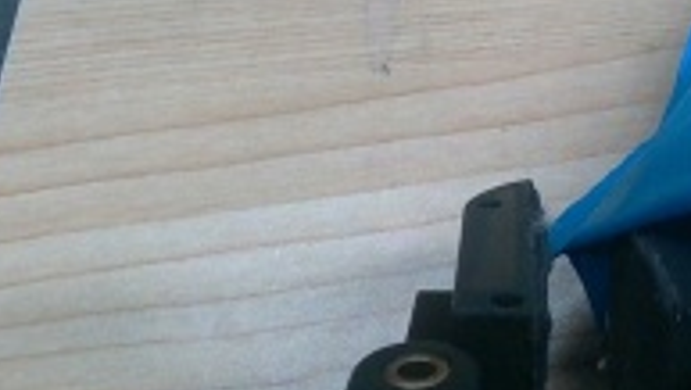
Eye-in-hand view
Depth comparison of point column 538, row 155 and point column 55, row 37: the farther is point column 55, row 37.
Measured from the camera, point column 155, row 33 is 18.0 cm away.
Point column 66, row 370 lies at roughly 13.8 cm from the camera.
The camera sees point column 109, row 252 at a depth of 14.9 cm.
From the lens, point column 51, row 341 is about 14.1 cm away.
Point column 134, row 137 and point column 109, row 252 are 2.6 cm apart.
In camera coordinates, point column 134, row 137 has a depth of 16.4 cm.
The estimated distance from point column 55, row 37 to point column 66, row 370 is 8.0 cm.
